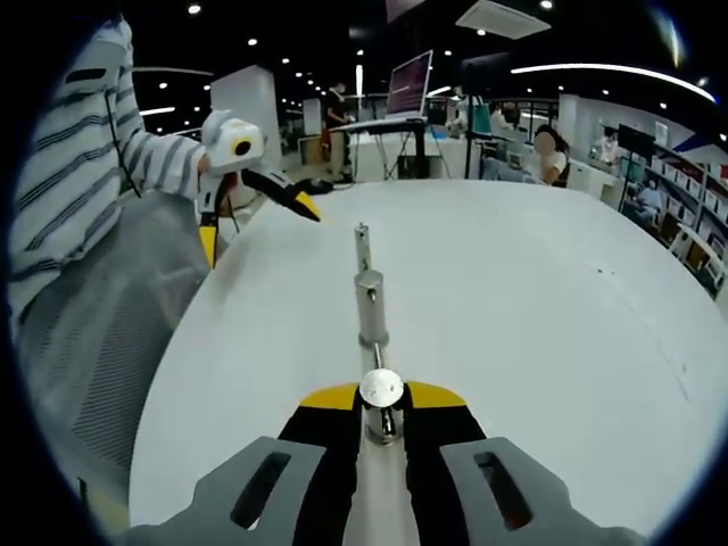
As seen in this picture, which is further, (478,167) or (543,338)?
(478,167)

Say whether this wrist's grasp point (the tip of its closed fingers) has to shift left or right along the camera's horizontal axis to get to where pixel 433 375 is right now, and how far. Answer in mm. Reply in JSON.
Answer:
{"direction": "right", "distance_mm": 39}

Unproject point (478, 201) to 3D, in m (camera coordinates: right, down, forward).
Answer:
(0.223, -0.164, 0.474)

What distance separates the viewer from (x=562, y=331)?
18.2cm

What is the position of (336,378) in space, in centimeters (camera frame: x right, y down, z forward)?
(-3.0, 7.6, 16.9)

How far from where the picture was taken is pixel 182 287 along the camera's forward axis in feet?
2.03

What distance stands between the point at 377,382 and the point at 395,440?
0.204ft

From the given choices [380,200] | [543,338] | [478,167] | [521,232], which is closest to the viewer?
[543,338]

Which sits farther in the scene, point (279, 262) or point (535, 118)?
point (535, 118)

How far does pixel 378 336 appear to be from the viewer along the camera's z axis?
0.18 meters

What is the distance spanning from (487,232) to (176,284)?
88.2 cm

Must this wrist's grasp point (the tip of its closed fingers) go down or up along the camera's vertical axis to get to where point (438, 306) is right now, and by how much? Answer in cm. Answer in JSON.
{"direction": "up", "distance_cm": 3.4}

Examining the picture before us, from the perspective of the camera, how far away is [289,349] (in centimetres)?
19.1

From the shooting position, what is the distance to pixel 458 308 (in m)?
0.22

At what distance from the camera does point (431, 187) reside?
565 mm

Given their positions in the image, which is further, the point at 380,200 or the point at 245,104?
the point at 245,104

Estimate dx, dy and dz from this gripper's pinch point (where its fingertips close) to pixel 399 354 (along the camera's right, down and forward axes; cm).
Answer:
(1.5, 0.0, 6.0)

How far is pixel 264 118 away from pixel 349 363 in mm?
4843

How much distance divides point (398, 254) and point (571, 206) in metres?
0.59

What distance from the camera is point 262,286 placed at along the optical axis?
26.5 cm

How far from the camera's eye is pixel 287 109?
4.16 m

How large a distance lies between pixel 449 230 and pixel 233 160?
0.32m

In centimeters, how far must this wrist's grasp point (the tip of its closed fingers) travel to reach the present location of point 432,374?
5.8

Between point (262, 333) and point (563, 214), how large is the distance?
642 millimetres

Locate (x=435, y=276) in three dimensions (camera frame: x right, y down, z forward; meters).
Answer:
(0.066, 0.000, 0.265)

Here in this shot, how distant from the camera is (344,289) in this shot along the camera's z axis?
0.838ft

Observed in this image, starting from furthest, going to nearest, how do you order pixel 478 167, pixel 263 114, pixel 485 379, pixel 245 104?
pixel 263 114 > pixel 245 104 > pixel 478 167 > pixel 485 379
